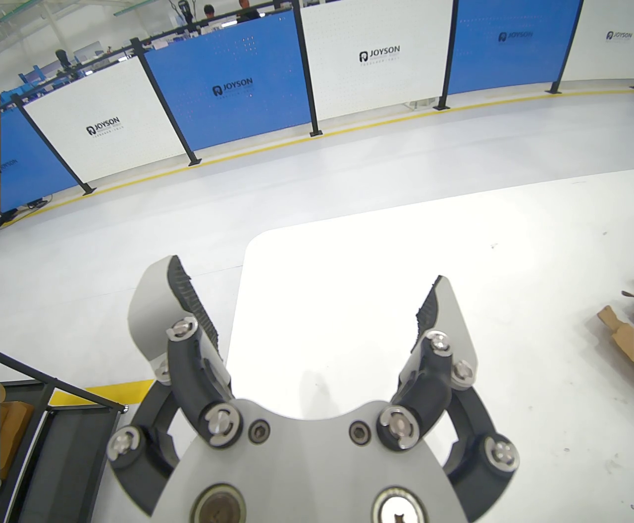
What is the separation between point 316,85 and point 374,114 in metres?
0.753

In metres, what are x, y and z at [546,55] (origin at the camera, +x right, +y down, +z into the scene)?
(2.469, -2.212, 2.108)

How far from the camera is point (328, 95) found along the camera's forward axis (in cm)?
244.0

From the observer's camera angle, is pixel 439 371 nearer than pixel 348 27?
Yes

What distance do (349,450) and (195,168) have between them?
300.2 cm

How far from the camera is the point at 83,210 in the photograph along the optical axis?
2.374 m

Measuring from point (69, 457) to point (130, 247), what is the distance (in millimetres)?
1362

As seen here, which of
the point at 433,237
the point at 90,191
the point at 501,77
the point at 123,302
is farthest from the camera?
the point at 90,191

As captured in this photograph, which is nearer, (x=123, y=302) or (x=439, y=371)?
(x=439, y=371)

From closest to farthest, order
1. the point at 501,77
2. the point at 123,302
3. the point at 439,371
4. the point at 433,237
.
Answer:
the point at 439,371 → the point at 433,237 → the point at 123,302 → the point at 501,77

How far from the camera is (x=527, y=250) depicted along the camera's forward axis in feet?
1.046

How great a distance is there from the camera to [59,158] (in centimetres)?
232.9

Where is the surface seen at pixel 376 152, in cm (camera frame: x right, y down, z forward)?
(60.5, -103.3, 209.7)

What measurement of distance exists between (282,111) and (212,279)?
6.806 feet

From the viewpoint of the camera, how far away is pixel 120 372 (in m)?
1.088

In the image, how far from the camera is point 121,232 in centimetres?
192.0

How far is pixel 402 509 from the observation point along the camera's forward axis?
46mm

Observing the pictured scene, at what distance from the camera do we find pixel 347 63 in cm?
223.2

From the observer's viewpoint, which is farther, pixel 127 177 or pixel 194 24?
pixel 127 177

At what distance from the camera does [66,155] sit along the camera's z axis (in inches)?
91.11

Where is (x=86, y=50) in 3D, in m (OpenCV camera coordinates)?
(-2.856, -2.795, 2.668)

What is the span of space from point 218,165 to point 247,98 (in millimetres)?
732

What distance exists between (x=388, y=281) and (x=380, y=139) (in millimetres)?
2375
